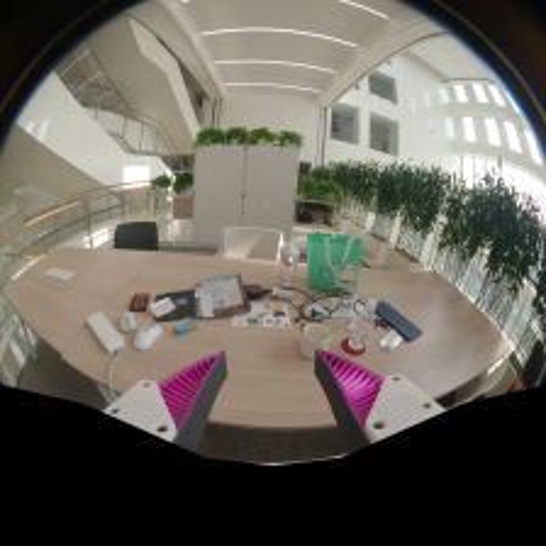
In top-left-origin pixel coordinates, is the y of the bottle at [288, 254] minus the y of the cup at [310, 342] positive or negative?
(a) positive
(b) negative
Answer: (b) negative
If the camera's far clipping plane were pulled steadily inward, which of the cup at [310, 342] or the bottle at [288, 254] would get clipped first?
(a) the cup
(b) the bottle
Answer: (b) the bottle
